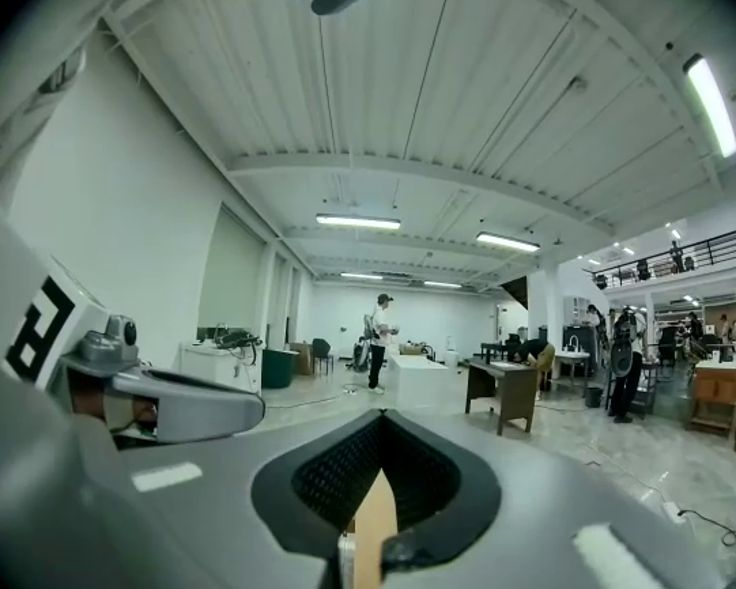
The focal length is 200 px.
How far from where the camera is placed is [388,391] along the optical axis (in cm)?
336.3

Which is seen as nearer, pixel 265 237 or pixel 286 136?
pixel 286 136

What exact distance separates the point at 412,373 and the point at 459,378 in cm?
233.9

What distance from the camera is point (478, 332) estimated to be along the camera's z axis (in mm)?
4736

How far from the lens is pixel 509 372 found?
5.528 ft

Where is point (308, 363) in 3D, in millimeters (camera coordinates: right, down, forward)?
(-1299, 1472, 4209)

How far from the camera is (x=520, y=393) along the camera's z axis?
64.74 inches

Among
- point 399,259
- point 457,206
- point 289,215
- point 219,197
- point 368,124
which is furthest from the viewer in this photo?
point 399,259

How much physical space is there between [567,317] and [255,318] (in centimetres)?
653.5

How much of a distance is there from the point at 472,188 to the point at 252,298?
370.3 cm

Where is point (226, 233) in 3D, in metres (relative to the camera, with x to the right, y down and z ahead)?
(-2.006, -0.890, 2.618)

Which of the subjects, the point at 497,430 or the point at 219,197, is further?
the point at 219,197

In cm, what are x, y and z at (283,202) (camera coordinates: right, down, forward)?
(-126.7, -139.3, 290.1)

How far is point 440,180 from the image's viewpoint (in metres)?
1.893

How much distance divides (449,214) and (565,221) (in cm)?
179.5

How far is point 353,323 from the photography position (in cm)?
500.2

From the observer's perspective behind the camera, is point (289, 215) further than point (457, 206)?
Yes

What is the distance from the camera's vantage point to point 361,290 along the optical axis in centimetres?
512.1

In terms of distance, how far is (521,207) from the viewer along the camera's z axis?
228.1 cm

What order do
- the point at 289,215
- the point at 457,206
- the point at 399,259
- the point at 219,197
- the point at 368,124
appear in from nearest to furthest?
1. the point at 368,124
2. the point at 219,197
3. the point at 457,206
4. the point at 289,215
5. the point at 399,259

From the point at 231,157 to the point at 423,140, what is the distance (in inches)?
80.18

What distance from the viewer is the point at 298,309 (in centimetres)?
476.8

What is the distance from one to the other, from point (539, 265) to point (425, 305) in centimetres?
276.9
